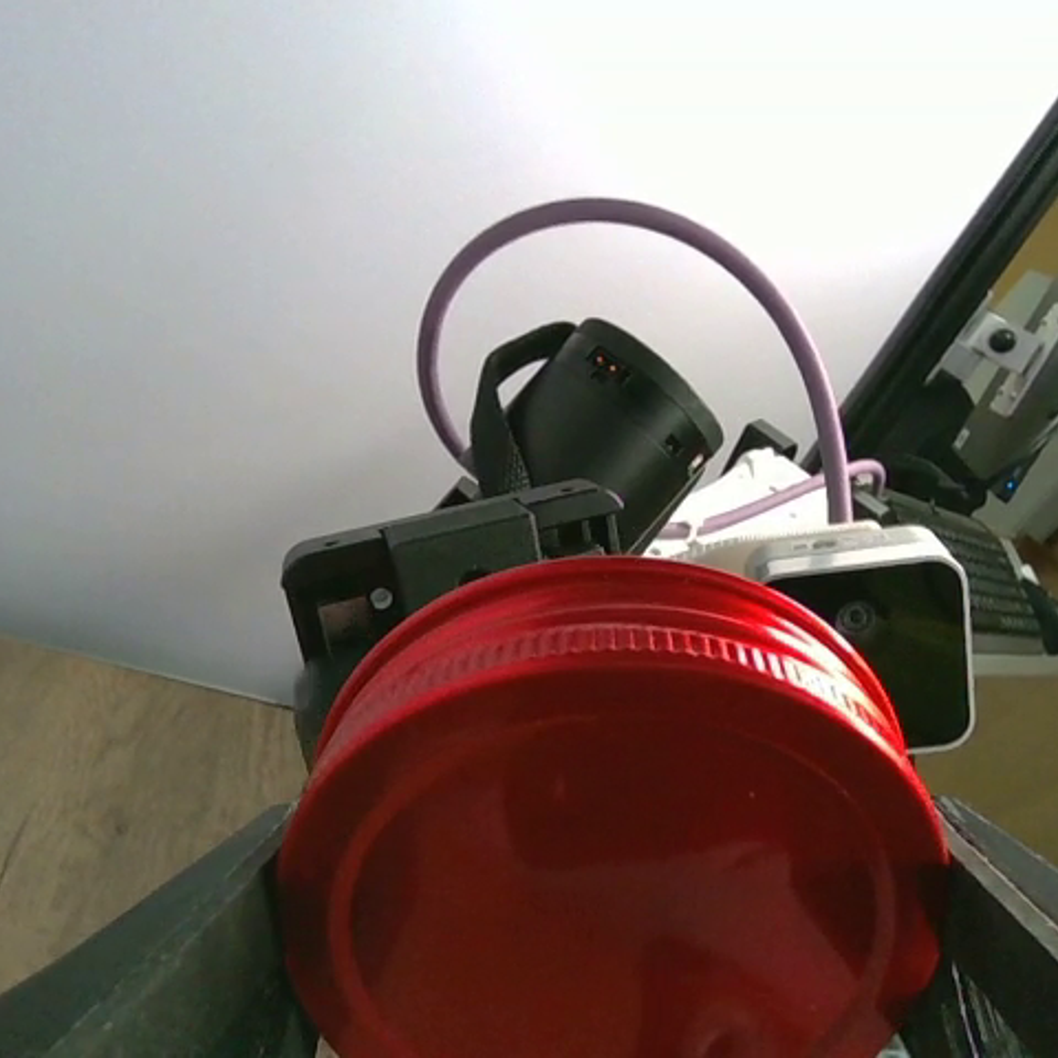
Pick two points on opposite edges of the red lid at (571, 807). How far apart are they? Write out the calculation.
Real size ≈ 5.6 cm
Edges: (300, 807), (931, 807)
Apparent size = 931 - 300 = 631 px
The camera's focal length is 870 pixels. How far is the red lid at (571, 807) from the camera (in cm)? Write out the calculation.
Depth = focal length * real size / apparent size = 870 * 5.6 / 631 = 7.7 cm
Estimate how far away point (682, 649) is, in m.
0.072
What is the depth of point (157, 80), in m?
0.567
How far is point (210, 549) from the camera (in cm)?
74.6
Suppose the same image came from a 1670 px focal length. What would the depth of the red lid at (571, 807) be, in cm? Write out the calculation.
Depth = focal length * real size / apparent size = 1670 * 5.6 / 631 = 14.8 cm
